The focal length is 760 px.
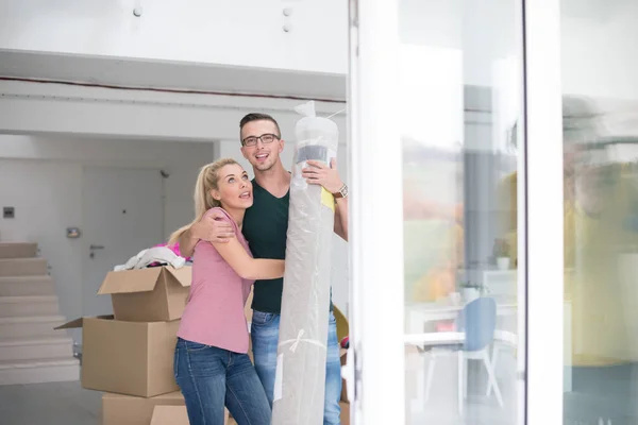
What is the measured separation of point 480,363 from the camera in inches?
67.8

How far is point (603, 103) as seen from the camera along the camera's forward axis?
178cm

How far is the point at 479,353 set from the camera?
67.9 inches

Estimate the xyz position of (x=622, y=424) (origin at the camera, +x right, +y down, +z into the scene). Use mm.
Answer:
(702, 491, 1764)

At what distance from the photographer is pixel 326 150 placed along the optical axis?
7.66 feet

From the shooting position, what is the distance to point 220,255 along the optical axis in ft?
8.43

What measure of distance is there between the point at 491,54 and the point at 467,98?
4.7 inches

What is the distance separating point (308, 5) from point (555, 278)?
3552 millimetres

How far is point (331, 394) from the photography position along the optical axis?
8.27 feet

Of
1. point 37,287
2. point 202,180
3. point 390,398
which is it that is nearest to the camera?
point 390,398

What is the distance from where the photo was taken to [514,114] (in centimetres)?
175

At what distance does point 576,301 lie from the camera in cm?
177

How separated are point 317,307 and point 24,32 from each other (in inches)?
118

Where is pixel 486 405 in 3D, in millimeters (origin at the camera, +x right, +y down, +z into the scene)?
(380, 438, 1731)

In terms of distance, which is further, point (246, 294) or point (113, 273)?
point (113, 273)

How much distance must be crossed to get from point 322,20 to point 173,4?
96 centimetres

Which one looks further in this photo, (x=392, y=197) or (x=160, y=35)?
(x=160, y=35)

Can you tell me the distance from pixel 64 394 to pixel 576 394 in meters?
4.94

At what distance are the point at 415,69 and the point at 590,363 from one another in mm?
794

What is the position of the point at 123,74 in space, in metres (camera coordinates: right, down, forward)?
(-1.34, -0.94, 5.22)

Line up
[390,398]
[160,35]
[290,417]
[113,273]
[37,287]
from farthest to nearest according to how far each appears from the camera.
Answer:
1. [37,287]
2. [160,35]
3. [113,273]
4. [290,417]
5. [390,398]

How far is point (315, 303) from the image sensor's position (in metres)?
2.30

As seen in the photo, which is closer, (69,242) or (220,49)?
(220,49)
